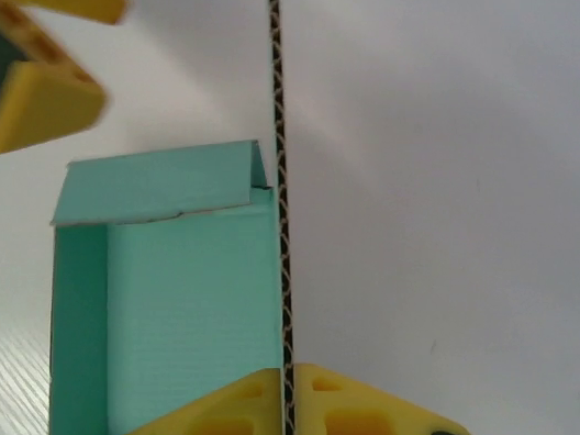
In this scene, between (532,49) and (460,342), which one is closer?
(460,342)

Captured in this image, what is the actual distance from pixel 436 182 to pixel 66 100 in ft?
0.711

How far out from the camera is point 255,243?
248 millimetres

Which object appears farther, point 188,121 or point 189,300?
point 188,121

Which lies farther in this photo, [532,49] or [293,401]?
[532,49]

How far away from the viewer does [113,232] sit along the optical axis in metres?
0.253

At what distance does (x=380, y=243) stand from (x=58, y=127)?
0.628 ft

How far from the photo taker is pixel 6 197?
0.874 feet

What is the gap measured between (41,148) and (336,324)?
22.0cm

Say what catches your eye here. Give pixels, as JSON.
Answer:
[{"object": "upright card panel", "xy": [279, 124]}]

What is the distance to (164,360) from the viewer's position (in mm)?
237

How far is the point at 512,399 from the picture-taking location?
241 mm

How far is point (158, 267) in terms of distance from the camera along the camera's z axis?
248 mm

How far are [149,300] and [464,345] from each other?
0.183 meters

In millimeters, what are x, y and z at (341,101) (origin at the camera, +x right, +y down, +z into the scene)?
(33, -76, 283)

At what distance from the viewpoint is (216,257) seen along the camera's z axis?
24.7 centimetres

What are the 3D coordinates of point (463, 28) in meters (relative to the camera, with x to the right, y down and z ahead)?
(0.117, -0.128, 0.294)

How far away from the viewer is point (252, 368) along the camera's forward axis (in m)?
0.234
